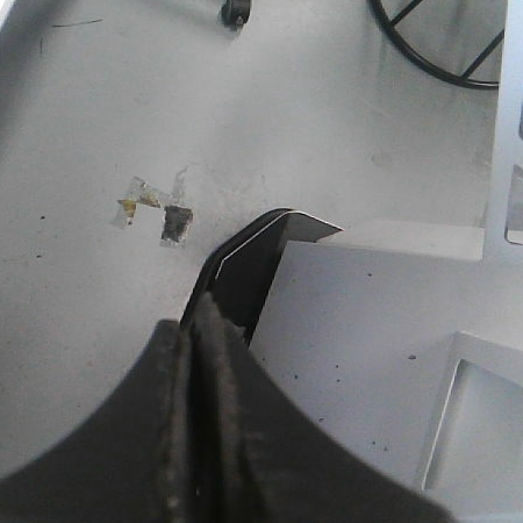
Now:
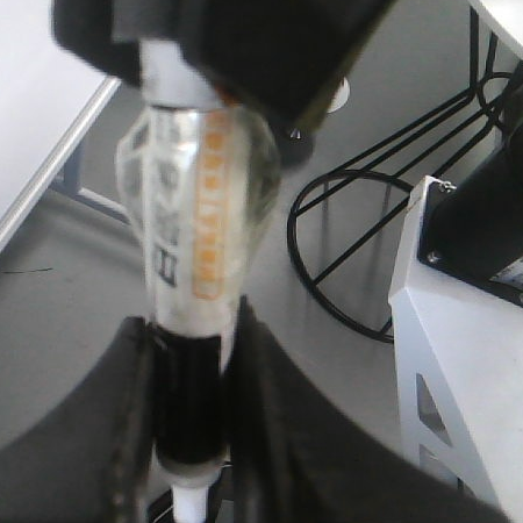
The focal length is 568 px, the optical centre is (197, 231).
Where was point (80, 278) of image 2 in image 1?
[133, 29]
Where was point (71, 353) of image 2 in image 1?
[131, 110]
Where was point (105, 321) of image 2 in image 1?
[162, 76]
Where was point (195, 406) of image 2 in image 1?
moved
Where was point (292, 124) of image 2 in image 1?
moved
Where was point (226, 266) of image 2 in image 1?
moved
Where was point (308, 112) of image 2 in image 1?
moved
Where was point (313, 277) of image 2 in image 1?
[391, 17]
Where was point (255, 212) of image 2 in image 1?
moved
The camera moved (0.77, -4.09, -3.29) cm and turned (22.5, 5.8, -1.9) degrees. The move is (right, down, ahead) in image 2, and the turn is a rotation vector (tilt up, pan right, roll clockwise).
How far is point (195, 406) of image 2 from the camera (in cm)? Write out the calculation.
Match in image 1: it moved, so can't triangulate
Depth ≈ 10.5 cm
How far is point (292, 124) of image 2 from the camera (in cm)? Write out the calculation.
Match in image 1: it moved, so can't triangulate
Depth ≈ 7.1 cm
